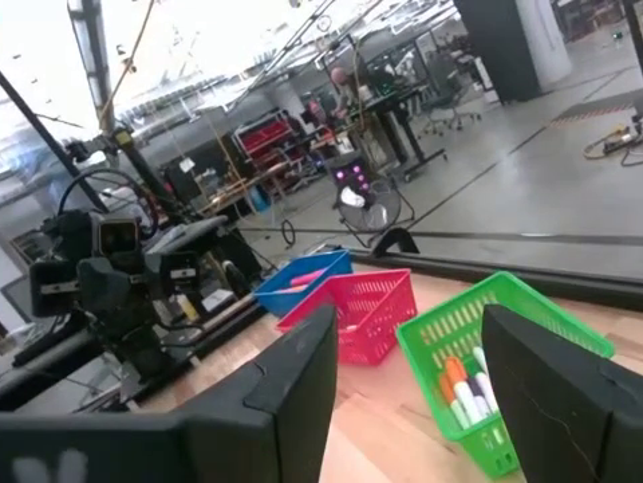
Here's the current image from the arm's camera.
The side-to-side move that centers the gripper on the green basket at pixel 440,334 is 5cm to the right.
For alignment with the marker at pixel 445,387, the direction of travel is right.
In the pointing direction, the distance still to close between the jaws and the marker at pixel 445,387 is 20cm.
Relative to the gripper's fingertips, the red basket at pixel 377,319 is positioned 0cm to the left, 18cm down and 30cm forward.
In the eye-in-hand camera, the up/down gap between the gripper's aim and the marker at pixel 445,387 is 18cm down.
